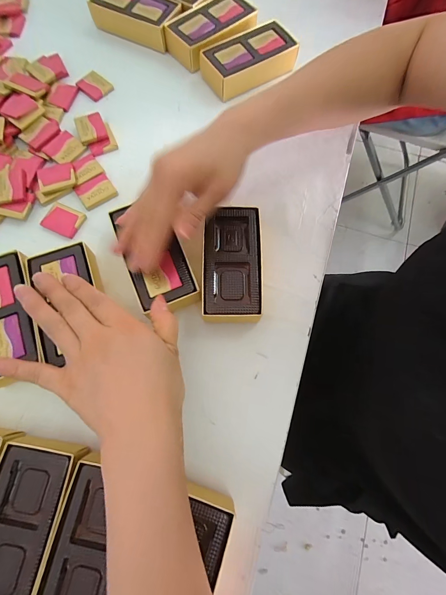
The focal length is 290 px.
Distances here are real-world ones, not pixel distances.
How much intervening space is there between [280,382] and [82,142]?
13.84 inches

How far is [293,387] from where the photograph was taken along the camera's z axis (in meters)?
0.268

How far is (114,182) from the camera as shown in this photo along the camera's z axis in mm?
331

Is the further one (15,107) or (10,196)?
(15,107)

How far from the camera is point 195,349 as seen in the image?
27.5cm

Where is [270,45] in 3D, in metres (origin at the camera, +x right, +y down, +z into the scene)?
(0.061, -0.319, 0.362)

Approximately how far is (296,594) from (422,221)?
1.318 meters

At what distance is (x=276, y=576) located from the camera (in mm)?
807

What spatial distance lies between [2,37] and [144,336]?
48.0 cm

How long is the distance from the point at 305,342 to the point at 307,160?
0.738 ft

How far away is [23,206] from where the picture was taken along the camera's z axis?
12.24 inches

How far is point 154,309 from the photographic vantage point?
0.241m

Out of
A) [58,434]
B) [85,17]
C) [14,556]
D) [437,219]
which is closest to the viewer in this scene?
[14,556]

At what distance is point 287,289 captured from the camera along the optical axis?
11.78 inches

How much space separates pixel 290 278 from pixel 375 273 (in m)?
0.293

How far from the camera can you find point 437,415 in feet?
0.869

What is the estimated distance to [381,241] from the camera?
111.8 centimetres

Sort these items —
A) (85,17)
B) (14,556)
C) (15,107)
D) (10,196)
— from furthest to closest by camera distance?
(85,17)
(15,107)
(10,196)
(14,556)

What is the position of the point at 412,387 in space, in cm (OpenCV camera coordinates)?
(19.5, 9.3, 29.4)

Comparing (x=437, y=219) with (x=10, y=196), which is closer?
(x=10, y=196)

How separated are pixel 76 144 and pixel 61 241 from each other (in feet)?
0.413

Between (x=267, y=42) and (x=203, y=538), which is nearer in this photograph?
(x=203, y=538)

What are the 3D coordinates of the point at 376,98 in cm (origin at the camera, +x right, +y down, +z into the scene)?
(15.1, -19.6, 28.2)
